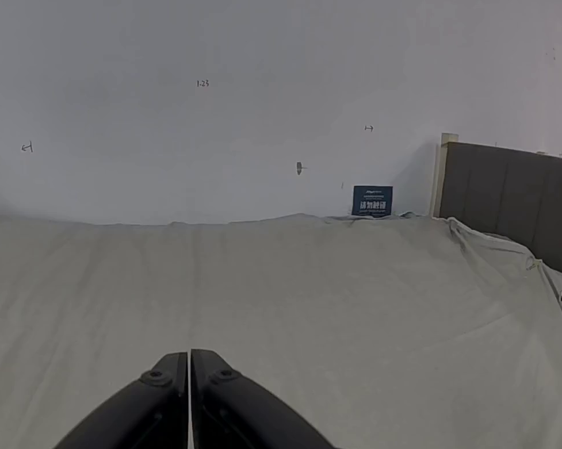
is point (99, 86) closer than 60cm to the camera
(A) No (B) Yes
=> (A) No
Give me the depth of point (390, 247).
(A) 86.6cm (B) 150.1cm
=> (A) 86.6cm
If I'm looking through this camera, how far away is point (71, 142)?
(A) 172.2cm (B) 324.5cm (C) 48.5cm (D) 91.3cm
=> (D) 91.3cm
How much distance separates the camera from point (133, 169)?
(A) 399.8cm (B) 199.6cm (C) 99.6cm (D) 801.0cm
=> (C) 99.6cm
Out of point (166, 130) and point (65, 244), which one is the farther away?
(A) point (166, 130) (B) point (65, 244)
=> (A) point (166, 130)
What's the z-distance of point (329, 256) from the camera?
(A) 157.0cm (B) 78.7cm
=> (B) 78.7cm
